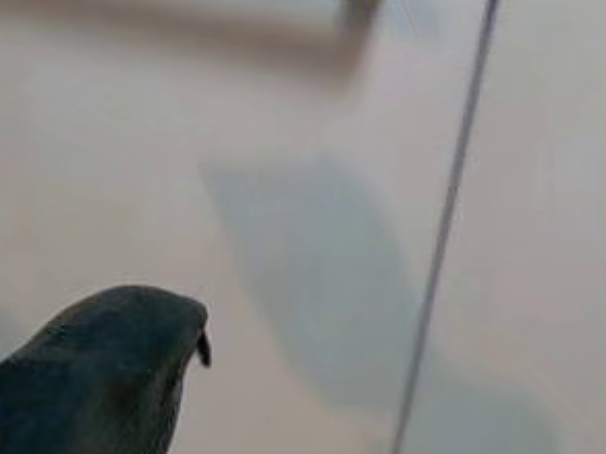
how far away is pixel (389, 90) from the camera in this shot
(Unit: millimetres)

364 mm

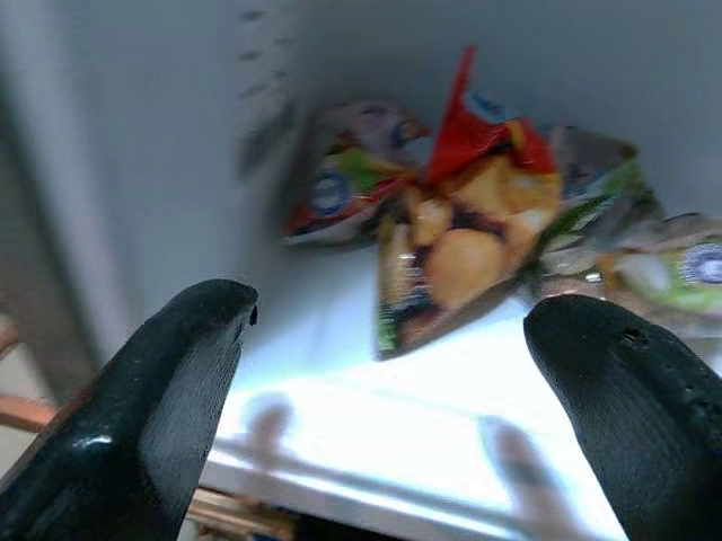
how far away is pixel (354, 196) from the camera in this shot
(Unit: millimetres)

198 mm

